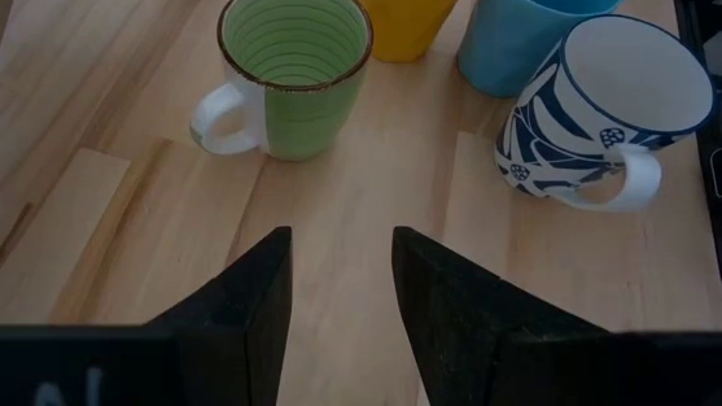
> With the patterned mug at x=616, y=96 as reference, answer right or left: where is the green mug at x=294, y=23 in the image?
left
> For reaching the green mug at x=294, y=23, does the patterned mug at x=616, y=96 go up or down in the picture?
up
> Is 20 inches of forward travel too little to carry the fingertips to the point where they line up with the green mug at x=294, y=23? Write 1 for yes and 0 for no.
0
